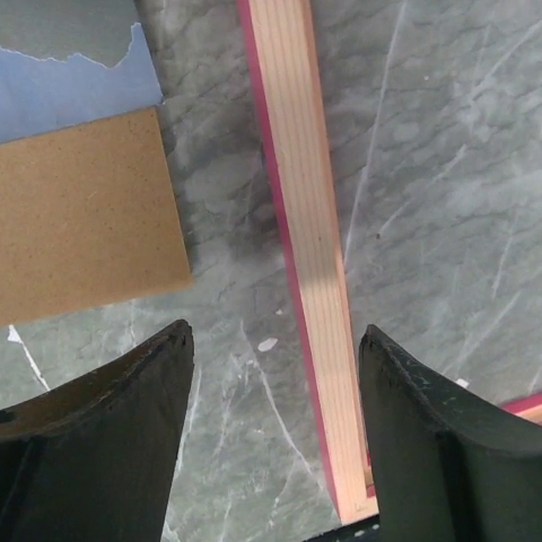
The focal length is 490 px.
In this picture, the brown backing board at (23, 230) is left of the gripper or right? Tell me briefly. Should be left.
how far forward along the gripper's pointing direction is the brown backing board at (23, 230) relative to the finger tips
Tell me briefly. Something like 2.4cm.
